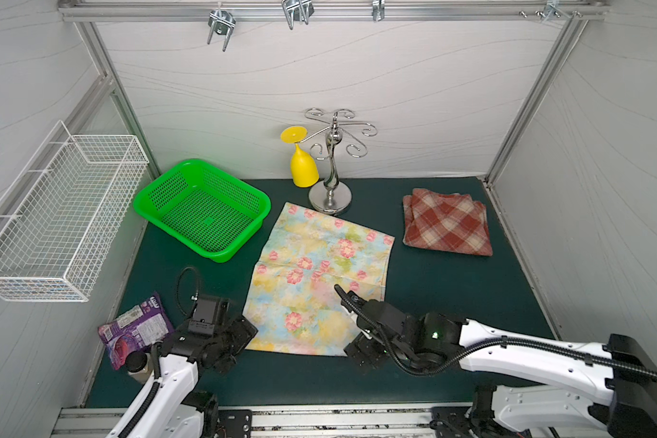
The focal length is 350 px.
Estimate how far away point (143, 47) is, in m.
0.91
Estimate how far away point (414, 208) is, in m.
1.11
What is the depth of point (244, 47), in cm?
90.5
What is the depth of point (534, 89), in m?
1.00
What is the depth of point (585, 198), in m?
0.85
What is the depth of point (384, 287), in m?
0.97
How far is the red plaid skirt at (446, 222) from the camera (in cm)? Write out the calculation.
Edges: (403, 216), (489, 227)
Real size: about 26.2 cm
Apparent size = sqrt((489 - 403)^2 + (227 - 216)^2) = 87 px
Depth = focal length * real size / apparent size = 350 * 26.2 / 87 = 105.4 cm
